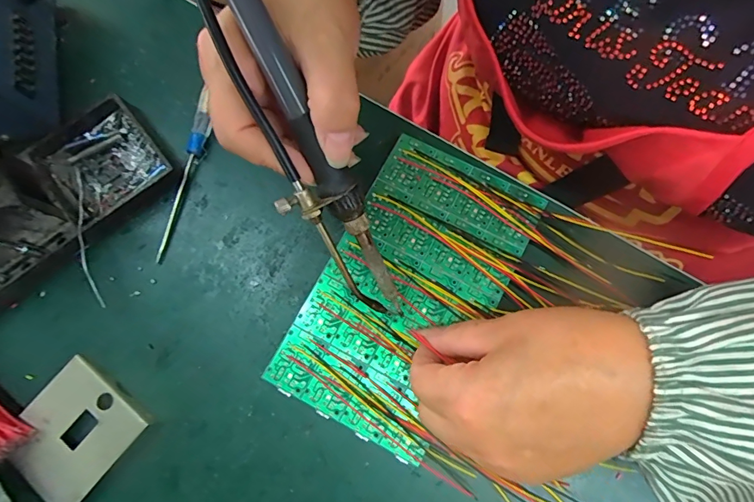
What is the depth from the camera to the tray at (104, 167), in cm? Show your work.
Opposite edges: (48, 197), (146, 130)
Physical span parallel to the image plane ≈ 7.9 cm
Apparent span = sqrt((146 - 48)^2 + (197 - 130)^2) = 119 px
Focal length ≈ 440 px
Depth = focal length * physical span / apparent span = 440 * 7.9 / 119 = 29.2 cm
